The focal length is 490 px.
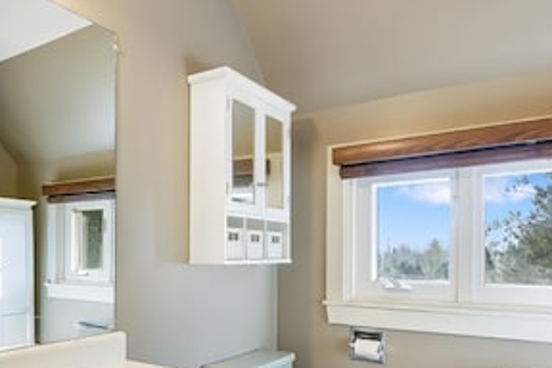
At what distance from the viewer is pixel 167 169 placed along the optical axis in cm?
184

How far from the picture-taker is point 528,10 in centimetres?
213

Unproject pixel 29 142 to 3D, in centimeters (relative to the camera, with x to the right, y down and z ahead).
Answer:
(-72, -12, 136)

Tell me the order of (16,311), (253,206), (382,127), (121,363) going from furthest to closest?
(382,127) → (253,206) → (121,363) → (16,311)

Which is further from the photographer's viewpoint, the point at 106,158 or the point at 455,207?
the point at 455,207

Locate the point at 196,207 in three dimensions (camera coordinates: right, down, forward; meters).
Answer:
(-0.32, 0.10, 1.90)

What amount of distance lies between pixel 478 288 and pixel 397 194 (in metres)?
0.56

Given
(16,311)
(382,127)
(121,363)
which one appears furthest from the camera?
(382,127)

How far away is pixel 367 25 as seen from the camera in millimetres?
2299

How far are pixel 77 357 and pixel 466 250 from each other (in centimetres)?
176

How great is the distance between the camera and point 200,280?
1.99m

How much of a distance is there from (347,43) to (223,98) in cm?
73

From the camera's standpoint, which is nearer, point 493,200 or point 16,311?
point 16,311

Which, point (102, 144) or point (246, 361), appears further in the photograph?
point (246, 361)

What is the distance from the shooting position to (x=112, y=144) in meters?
1.61

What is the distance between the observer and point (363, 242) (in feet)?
8.36

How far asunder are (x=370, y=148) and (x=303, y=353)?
3.54 ft

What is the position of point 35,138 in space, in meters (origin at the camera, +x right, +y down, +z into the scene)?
(-0.71, -0.13, 1.38)

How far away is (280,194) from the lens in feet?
7.48

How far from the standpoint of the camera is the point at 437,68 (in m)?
2.36

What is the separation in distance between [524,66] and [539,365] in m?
1.21

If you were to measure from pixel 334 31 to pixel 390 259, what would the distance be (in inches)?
42.7

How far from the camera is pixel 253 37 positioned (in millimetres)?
2490
